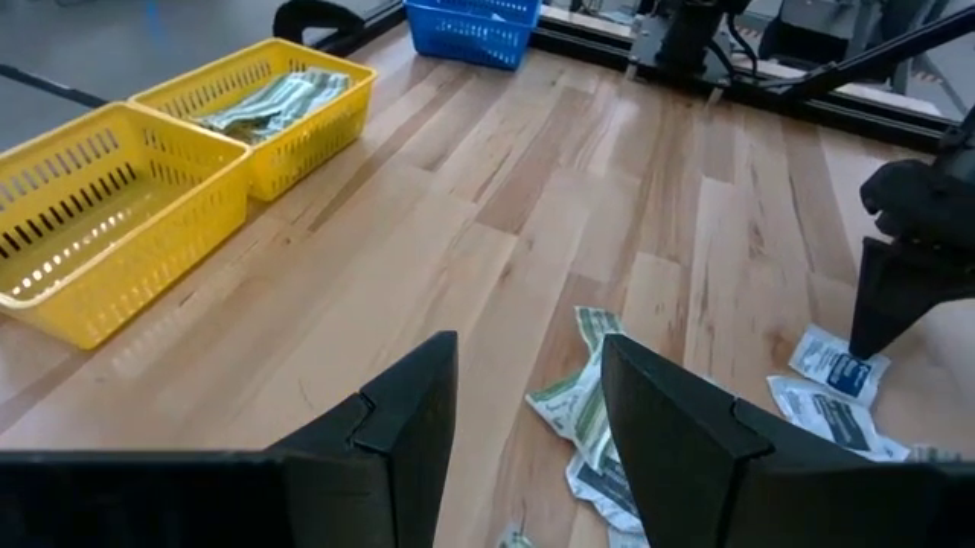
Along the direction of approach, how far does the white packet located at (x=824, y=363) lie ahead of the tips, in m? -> Roughly 0.193 m ahead of the tips.
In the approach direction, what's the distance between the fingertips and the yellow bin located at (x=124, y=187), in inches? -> That'd be 10.0 in.
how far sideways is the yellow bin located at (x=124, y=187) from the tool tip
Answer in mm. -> 274 mm left.
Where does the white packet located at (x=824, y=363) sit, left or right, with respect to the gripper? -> From what I can see, right.
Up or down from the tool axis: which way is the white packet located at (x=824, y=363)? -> Shift down.
